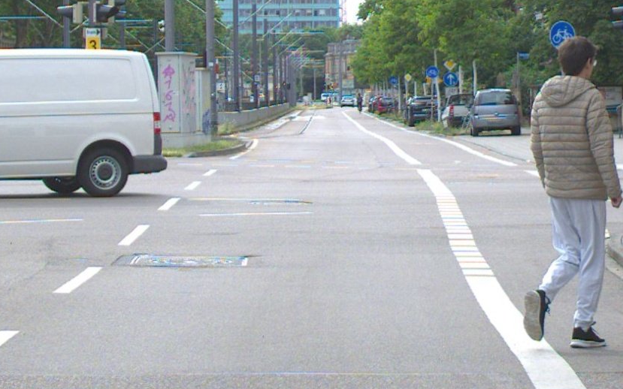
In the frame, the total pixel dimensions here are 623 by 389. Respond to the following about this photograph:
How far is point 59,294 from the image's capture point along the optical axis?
18650 millimetres

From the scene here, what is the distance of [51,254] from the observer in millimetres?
22979

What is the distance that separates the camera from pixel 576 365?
1403cm

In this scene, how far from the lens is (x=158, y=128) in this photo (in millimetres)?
34164

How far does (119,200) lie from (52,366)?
18.4 metres

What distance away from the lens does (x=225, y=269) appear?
2180cm

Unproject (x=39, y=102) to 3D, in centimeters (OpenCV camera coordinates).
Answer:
(-354, -119, 3360)

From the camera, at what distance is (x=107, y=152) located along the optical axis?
111ft

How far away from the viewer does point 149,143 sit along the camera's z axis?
34.4 meters

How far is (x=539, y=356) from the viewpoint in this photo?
1458cm

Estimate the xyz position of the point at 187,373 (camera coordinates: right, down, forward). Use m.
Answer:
(-0.65, 0.93, 13.47)

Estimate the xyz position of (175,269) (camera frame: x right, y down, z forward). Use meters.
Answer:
(-1.14, 0.63, 21.67)

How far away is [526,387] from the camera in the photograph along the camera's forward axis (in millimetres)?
12849
